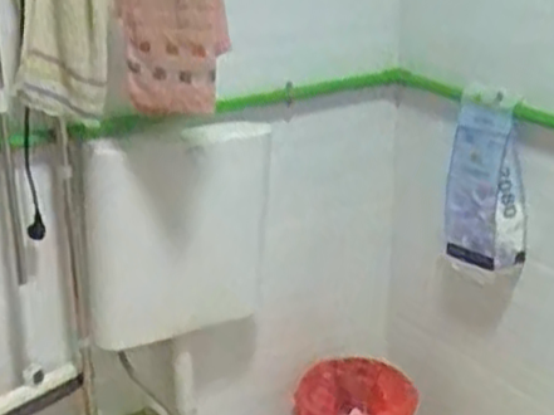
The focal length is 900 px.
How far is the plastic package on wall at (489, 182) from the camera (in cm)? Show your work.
Opposite edges: (483, 86), (482, 281)
Real size ≈ 39.8 cm
Apparent size = √((483 − 482)² + (281 − 86)²) = 195 px
Depth = focal length × real size ÷ apparent size = 900 × 39.8 ÷ 195 = 183.7 cm
